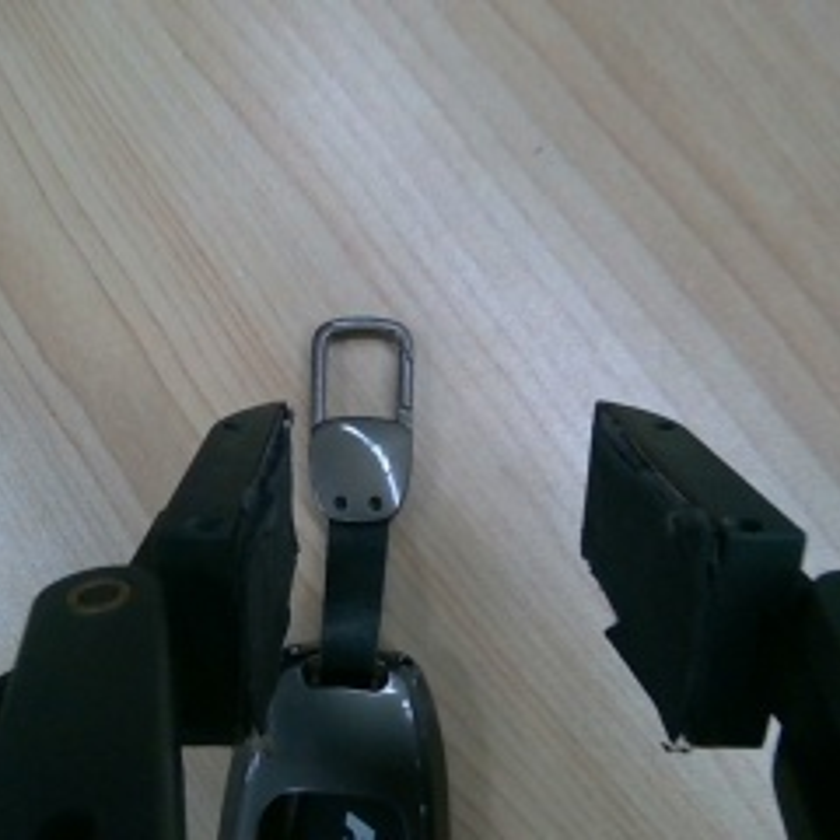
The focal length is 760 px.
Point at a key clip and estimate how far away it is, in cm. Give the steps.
Location: (358, 446)
Opposite edges: (360, 316), (360, 519)
Size in the image = 519 - 316 = 203 px
True size ≈ 4.3 cm
Distance = focal length * true size / size in the image = 760 * 4.3 / 203 = 16.1 cm
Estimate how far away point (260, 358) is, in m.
0.163
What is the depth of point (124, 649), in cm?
6.2
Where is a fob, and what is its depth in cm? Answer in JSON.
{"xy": [337, 771], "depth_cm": 13.1}
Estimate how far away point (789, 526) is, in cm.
7.1
